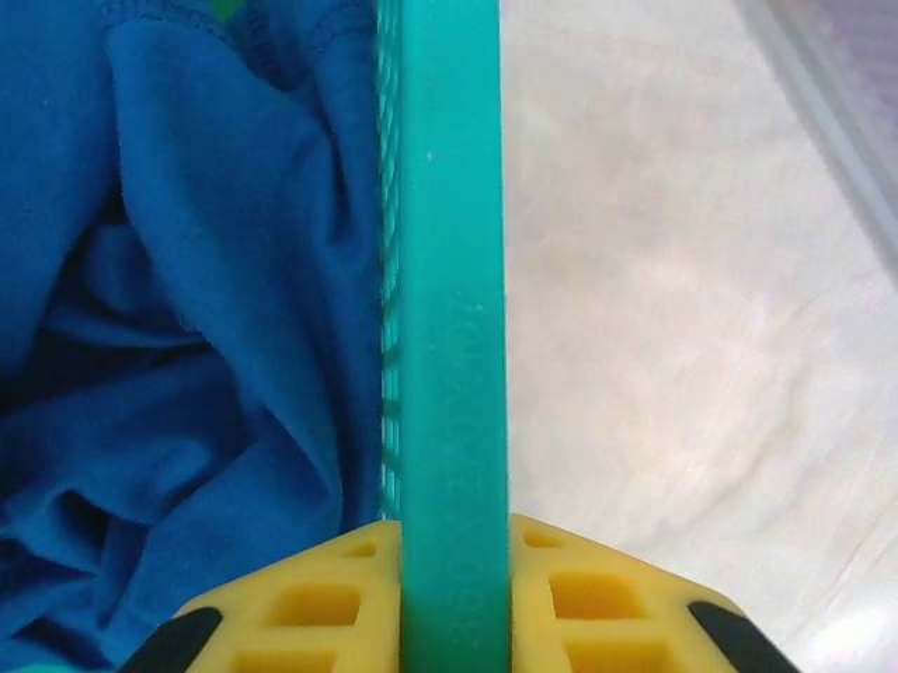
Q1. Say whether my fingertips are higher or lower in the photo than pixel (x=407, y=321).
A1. lower

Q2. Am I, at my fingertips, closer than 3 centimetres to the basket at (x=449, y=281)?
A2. no

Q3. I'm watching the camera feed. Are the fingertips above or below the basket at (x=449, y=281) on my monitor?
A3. below

